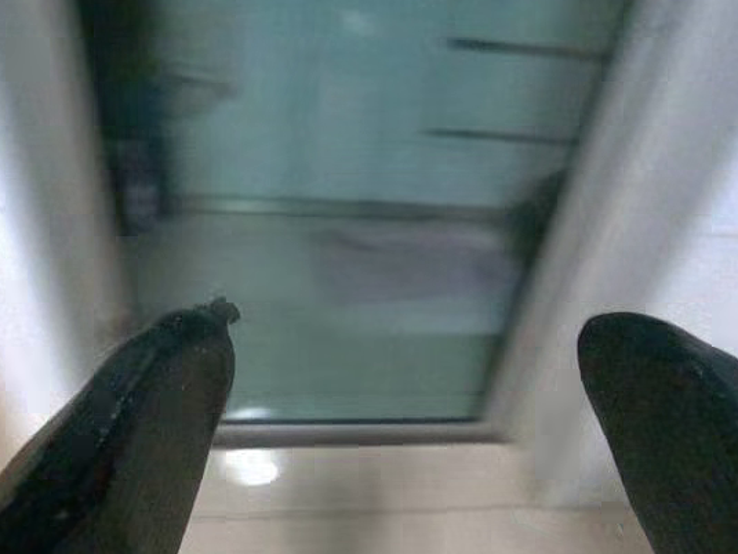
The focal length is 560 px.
depth reading for point (720, 500) ... 6.6 cm
distance camera to point (208, 209) ... 83.2 cm
point (530, 195) range from camera ... 83.7 cm
